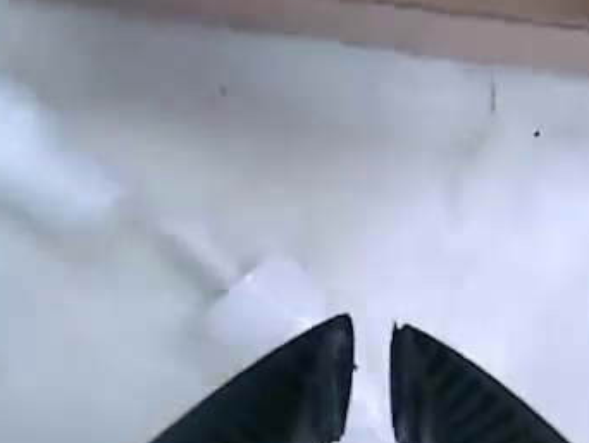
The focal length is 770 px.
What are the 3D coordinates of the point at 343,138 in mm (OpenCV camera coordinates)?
(10, -17, 161)

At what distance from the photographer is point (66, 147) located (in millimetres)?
178

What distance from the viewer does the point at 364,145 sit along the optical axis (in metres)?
0.160

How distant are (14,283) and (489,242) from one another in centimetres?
10.5

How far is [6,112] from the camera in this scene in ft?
0.594

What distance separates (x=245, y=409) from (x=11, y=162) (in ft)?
0.314

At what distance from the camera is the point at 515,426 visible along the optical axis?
4.13 inches

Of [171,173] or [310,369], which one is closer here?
[310,369]

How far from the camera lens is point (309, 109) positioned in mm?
163

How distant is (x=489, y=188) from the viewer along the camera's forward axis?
0.153 metres

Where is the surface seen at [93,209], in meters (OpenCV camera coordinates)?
(-0.043, -0.002, 0.176)

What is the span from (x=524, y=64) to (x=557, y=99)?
0.45 inches

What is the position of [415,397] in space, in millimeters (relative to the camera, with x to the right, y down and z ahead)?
(19, 28, 120)

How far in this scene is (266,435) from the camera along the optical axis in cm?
10.7

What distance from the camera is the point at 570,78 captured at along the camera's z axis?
0.147m

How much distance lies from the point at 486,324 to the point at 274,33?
74 millimetres

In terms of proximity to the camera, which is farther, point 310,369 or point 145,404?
point 145,404

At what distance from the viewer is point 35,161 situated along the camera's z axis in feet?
0.589

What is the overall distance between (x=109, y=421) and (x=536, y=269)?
0.324 ft

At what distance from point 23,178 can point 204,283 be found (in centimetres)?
4.6

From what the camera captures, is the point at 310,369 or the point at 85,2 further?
the point at 85,2
